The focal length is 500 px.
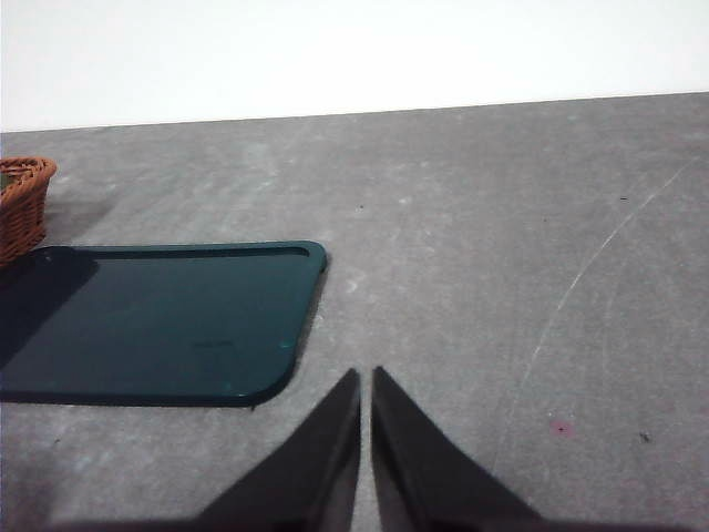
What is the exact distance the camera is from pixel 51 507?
23.2cm

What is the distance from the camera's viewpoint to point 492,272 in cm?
35.6

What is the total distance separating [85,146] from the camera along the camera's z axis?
68.0cm

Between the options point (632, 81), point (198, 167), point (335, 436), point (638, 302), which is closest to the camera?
point (335, 436)

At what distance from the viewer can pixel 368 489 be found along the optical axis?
225 millimetres

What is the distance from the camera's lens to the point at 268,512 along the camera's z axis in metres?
0.07

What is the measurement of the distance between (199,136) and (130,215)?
223mm

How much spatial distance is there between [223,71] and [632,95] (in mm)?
544

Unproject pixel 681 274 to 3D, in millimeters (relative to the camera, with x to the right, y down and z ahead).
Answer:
(212, 6, 334)

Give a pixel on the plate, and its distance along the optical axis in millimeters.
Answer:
(166, 323), 336 millimeters

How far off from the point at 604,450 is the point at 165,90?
2.324 feet

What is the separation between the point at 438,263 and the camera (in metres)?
0.37

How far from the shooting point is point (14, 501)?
0.24 m

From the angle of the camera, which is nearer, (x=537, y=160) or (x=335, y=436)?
(x=335, y=436)

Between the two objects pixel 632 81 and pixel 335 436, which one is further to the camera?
pixel 632 81

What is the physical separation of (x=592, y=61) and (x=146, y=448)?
651mm

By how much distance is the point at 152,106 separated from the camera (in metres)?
0.73

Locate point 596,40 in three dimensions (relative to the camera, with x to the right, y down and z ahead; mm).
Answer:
(288, -277, 620)
